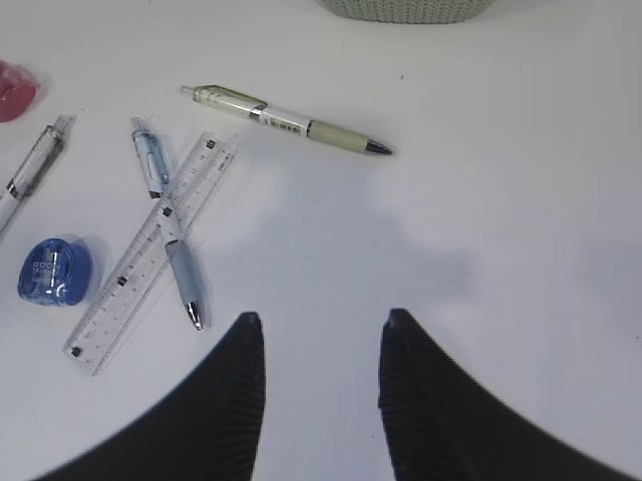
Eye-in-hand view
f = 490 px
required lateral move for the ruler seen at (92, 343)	Left
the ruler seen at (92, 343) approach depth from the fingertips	14.6 cm
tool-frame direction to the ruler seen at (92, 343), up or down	Down
